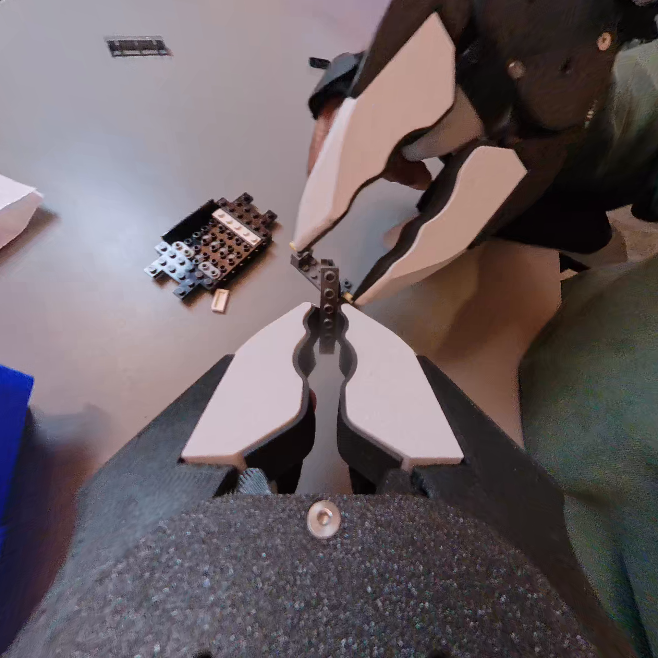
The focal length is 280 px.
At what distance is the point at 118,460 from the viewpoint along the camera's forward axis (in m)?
0.06

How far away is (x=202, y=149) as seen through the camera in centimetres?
23.2

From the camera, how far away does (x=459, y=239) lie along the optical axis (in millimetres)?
123

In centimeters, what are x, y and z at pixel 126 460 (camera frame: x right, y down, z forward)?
(-4.5, 2.9, 6.1)

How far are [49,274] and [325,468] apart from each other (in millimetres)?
211

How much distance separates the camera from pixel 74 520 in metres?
0.14

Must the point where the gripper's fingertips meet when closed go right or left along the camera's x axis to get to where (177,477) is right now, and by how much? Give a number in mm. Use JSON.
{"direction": "left", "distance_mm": 31}

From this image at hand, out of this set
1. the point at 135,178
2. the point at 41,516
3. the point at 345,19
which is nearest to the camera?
the point at 41,516

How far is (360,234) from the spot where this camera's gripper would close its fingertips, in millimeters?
118

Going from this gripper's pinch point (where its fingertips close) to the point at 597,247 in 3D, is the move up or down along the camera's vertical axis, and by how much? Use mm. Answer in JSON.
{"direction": "up", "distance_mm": 73}

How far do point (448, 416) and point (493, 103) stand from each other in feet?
0.43

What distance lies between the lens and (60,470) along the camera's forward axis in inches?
5.59

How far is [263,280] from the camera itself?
0.20 meters

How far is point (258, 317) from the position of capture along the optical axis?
191mm

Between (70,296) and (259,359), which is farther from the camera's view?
(70,296)

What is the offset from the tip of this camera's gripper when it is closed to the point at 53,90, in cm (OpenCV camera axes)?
(-22.1, -18.3, 7.9)

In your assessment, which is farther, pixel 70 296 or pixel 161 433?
pixel 70 296

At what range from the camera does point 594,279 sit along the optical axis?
9.30 inches

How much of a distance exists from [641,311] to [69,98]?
0.44 meters

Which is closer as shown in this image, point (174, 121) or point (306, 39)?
point (174, 121)

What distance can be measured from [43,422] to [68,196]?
0.15m

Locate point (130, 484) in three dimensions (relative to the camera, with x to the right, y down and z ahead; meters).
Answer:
(-0.041, 0.032, 0.057)

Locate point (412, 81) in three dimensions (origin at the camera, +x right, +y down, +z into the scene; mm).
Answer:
(31, -91, 101)

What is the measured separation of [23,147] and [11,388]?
0.643ft

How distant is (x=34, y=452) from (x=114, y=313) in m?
0.08

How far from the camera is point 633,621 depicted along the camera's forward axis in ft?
0.49

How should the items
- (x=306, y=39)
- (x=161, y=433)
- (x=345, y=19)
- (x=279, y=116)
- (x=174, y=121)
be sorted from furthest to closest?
(x=345, y=19) → (x=306, y=39) → (x=279, y=116) → (x=174, y=121) → (x=161, y=433)
